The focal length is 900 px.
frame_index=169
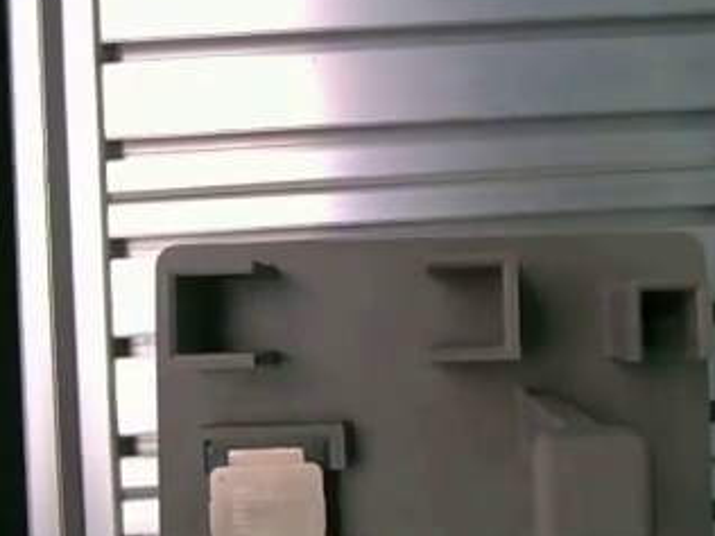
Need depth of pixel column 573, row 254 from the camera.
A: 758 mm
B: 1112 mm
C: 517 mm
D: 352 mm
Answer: D
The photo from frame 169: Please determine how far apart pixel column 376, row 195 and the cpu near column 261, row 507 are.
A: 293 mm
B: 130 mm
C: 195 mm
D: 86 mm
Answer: B
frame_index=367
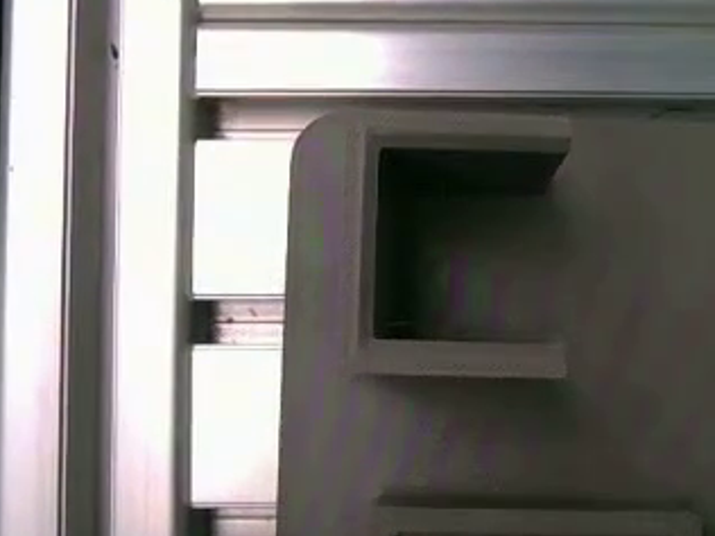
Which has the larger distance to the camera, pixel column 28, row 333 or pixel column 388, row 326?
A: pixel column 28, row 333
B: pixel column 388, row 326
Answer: A
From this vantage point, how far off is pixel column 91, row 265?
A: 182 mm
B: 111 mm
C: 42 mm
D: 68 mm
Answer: A
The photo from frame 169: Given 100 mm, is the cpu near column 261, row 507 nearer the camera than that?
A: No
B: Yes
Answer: A
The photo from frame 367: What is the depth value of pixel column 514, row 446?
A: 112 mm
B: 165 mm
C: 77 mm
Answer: B
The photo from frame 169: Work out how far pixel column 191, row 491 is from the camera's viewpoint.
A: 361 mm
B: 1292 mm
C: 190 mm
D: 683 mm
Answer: A
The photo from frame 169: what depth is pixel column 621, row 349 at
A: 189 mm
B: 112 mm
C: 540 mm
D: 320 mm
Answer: D
